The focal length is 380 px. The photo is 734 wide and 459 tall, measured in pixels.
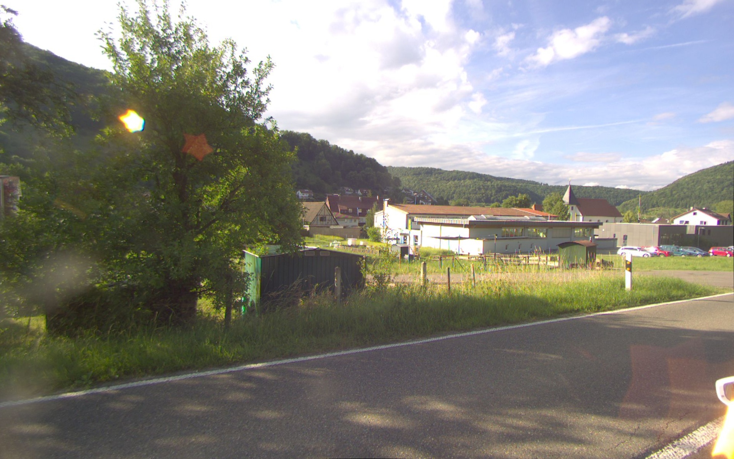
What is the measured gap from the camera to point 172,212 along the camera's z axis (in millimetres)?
5251

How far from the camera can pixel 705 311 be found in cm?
742

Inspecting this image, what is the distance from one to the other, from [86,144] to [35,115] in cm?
317

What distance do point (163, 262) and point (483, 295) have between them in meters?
5.57

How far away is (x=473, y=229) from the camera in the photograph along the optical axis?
57.9 m

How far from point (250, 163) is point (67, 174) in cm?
267

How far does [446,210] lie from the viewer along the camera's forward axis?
76.7m

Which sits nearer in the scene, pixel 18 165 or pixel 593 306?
pixel 18 165

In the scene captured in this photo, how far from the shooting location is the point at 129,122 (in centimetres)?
562

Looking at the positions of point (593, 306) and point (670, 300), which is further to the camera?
point (670, 300)

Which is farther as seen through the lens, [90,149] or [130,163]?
[90,149]

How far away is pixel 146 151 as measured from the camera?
19.8ft

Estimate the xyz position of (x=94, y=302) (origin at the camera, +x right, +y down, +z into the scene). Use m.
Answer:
(-4.41, 1.07, 6.02)

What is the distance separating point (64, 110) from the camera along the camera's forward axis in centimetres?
789

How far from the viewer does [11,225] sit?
200 inches

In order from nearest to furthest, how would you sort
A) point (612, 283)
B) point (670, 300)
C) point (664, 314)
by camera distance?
1. point (664, 314)
2. point (670, 300)
3. point (612, 283)

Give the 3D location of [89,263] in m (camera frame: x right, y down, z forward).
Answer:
(-4.08, 0.43, 5.47)

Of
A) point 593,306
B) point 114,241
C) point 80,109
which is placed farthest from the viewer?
point 593,306

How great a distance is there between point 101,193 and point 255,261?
3.09 m

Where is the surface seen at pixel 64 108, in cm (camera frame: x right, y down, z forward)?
(-635, -246, 781)

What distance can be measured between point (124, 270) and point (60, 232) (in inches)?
46.7

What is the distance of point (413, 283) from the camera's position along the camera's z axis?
30.1ft

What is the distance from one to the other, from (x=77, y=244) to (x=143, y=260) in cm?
76
